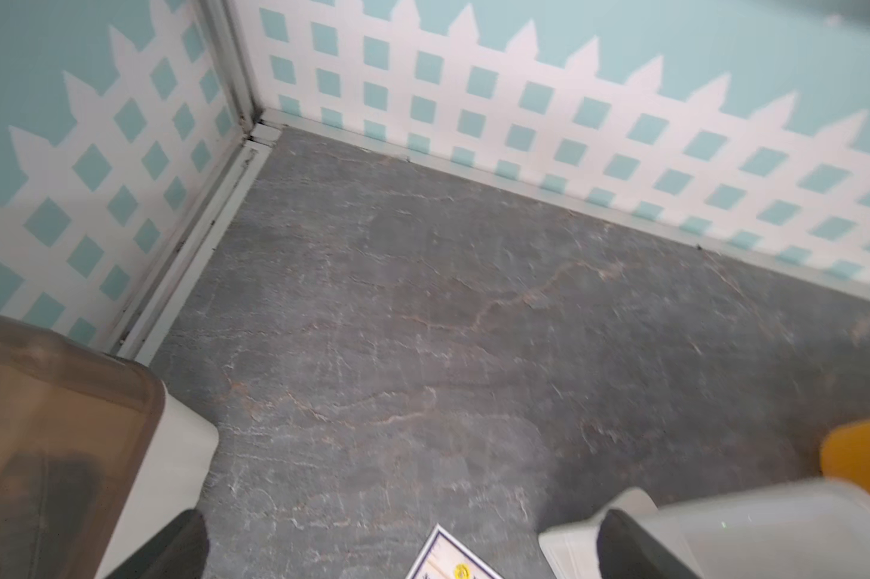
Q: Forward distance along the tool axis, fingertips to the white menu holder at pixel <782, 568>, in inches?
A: 2.2
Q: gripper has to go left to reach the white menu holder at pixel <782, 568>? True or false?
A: False.
